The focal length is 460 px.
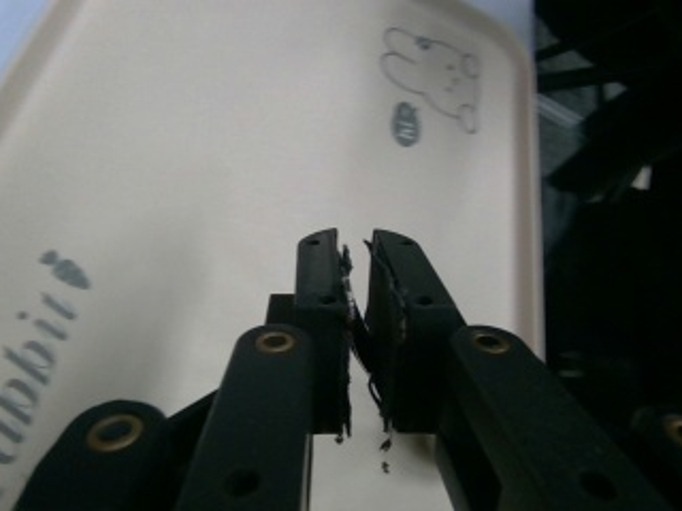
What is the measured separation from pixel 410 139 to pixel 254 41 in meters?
0.10

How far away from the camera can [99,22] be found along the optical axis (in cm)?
20.8

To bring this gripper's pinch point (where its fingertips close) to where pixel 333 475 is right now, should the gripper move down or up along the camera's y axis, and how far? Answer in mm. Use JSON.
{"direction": "down", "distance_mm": 80}

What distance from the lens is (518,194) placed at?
289 millimetres

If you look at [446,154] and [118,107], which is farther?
[446,154]

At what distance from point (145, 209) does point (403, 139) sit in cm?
14.8

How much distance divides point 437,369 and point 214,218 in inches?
5.83

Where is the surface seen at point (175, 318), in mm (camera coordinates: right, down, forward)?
(-65, 25, 179)

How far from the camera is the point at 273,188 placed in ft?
0.72

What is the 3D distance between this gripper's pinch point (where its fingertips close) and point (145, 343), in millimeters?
98

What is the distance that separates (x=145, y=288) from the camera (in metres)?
0.18

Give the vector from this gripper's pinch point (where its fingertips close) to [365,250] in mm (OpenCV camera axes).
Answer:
(10, -10, 116)

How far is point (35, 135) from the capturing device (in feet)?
0.58

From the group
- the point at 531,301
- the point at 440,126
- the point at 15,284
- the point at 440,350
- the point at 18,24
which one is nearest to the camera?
the point at 440,350

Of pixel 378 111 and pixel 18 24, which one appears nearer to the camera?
pixel 18 24

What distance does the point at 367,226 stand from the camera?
235 mm

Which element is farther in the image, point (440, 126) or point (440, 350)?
point (440, 126)

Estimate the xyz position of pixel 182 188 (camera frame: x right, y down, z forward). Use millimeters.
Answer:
(-70, -29, 198)

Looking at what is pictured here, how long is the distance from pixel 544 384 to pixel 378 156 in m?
0.20

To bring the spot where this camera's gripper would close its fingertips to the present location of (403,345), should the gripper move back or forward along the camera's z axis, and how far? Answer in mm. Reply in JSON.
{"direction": "back", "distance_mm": 39}

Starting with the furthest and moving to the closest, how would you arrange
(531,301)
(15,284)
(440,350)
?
1. (531,301)
2. (15,284)
3. (440,350)

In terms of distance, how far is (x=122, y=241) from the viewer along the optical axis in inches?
7.06

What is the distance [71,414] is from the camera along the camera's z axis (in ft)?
0.50

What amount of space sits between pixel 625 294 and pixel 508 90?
0.507 ft

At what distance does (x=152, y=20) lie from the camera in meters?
0.22

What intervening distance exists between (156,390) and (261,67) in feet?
0.55

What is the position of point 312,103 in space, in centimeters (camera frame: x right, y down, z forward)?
(-1.6, -8.1, 24.7)
